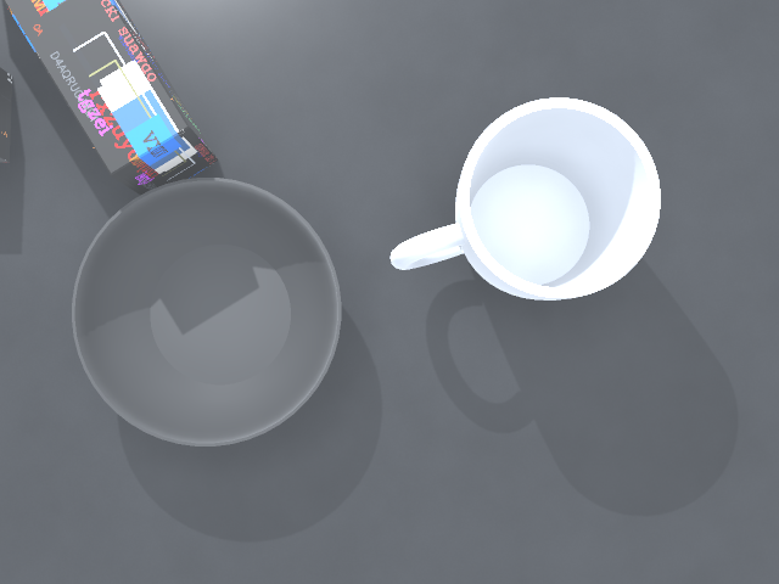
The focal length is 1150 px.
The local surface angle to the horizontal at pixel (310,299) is 47 deg.
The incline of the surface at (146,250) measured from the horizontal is 47 deg.
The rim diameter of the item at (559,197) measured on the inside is 3.0 inches.
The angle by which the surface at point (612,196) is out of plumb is 4 deg.
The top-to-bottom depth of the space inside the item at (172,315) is 1.8 inches.
